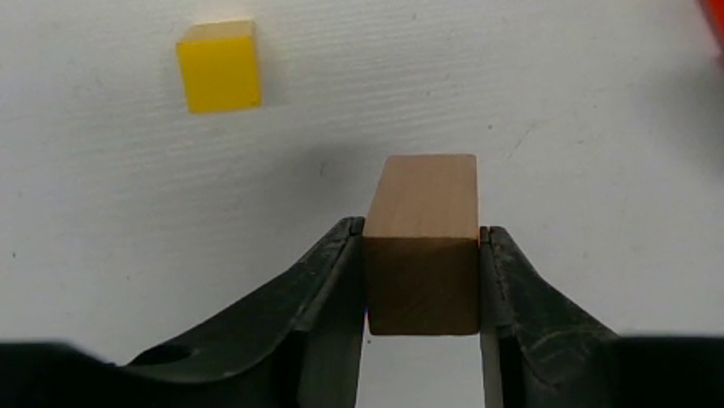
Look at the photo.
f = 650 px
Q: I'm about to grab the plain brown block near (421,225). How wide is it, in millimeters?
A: 23
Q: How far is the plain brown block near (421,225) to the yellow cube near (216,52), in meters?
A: 0.119
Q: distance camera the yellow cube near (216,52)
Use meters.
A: 0.217
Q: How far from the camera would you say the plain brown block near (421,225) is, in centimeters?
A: 13.8
